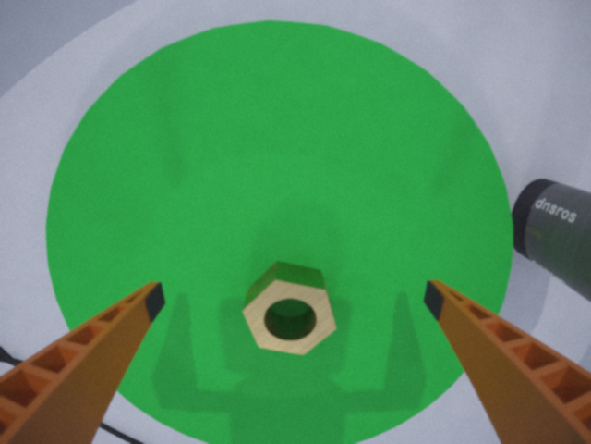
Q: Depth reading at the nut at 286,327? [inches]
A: Roughly 5.8 inches from the viewpoint.
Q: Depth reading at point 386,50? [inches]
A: Roughly 4.2 inches from the viewpoint.
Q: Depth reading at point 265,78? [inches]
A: Roughly 4.5 inches from the viewpoint.
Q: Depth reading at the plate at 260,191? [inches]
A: Roughly 5.4 inches from the viewpoint.
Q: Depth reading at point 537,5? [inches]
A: Roughly 4.3 inches from the viewpoint.
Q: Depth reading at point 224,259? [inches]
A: Roughly 5.8 inches from the viewpoint.
